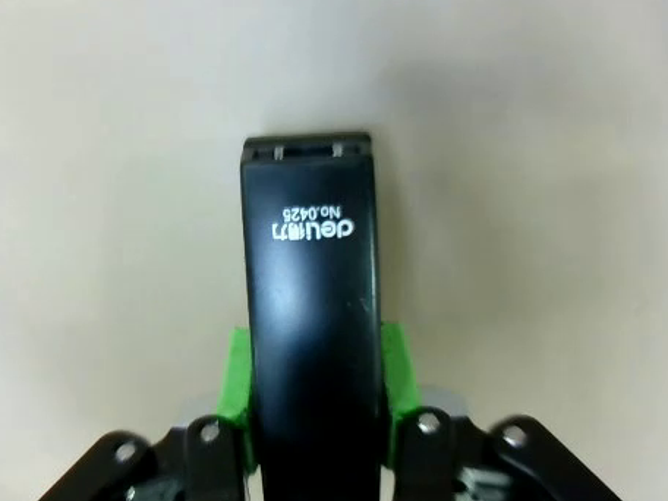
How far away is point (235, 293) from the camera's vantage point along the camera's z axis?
0.175 meters

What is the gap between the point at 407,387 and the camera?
0.118 m

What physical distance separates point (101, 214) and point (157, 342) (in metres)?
0.051

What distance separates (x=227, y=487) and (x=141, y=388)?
0.392 feet

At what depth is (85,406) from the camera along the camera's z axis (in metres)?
0.199

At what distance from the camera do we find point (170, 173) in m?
0.161

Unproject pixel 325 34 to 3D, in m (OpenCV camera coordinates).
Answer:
(-0.002, -0.061, 0.144)

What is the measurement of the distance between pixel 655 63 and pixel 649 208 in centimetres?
4.8

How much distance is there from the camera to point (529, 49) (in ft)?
0.466

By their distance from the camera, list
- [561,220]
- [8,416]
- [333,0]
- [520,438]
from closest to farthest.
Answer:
1. [520,438]
2. [333,0]
3. [561,220]
4. [8,416]

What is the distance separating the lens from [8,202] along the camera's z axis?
0.168 metres

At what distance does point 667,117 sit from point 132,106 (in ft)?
0.562

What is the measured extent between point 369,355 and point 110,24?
123 mm

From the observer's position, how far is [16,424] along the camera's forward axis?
20.8 cm

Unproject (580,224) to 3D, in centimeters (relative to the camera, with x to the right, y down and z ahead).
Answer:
(8.0, -0.8, 16.1)

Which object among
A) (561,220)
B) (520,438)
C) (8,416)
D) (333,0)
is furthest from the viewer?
(8,416)

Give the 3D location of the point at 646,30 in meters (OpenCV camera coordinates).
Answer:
(0.099, -0.067, 0.137)

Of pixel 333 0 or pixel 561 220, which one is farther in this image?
pixel 561 220

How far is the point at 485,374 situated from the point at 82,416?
0.163m

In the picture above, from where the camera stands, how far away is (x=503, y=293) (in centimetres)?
17.1

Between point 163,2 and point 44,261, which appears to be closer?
point 163,2

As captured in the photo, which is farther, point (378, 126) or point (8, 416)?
point (8, 416)

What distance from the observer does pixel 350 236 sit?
0.111 m
